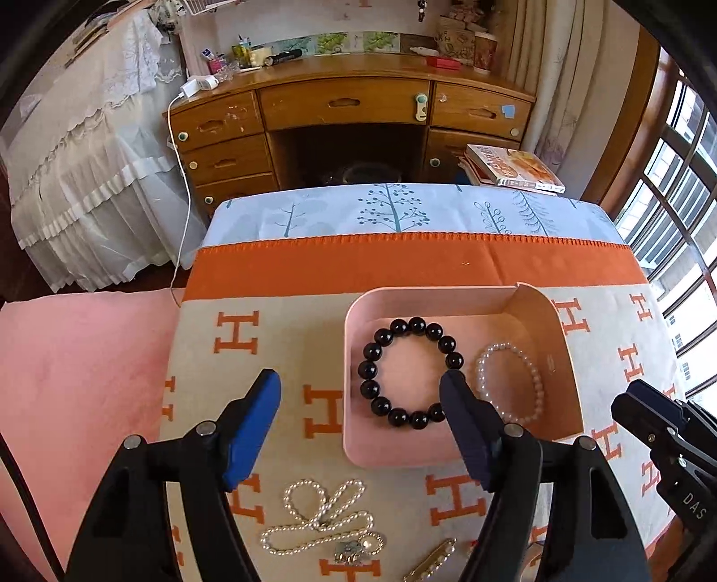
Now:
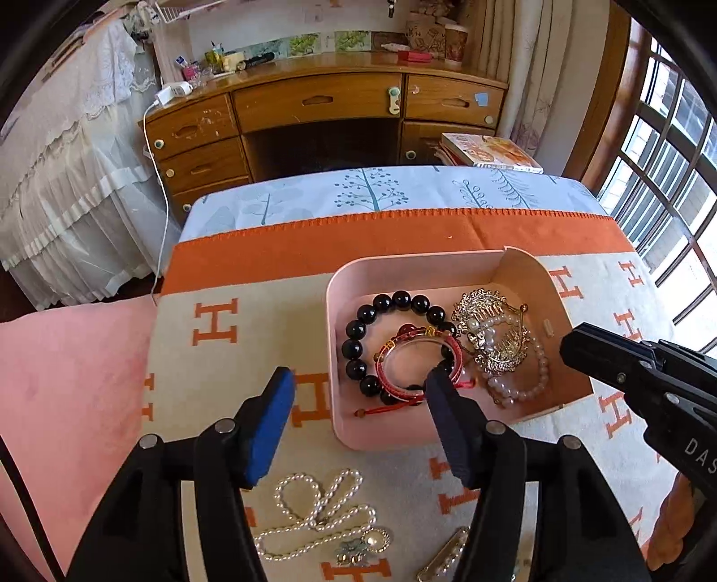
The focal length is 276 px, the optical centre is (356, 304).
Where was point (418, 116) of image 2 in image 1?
[444, 124]
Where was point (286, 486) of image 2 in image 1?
[294, 490]
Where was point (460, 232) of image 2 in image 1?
[478, 259]
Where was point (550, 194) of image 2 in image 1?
[569, 219]
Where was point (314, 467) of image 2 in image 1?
[322, 475]
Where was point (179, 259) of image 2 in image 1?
[202, 264]
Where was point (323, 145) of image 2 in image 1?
[348, 146]
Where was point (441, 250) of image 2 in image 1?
[457, 276]
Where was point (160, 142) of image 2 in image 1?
[184, 135]
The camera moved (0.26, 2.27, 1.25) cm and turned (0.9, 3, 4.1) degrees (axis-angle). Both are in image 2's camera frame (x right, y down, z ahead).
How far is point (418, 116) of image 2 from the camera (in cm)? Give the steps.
In image 1: (444, 124)
Lens distortion: too large to triangulate
Depth ≈ 68.2 cm
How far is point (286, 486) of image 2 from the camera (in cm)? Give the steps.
In image 1: (294, 490)
Lens distortion: too large to triangulate
Depth ≈ 15.4 cm
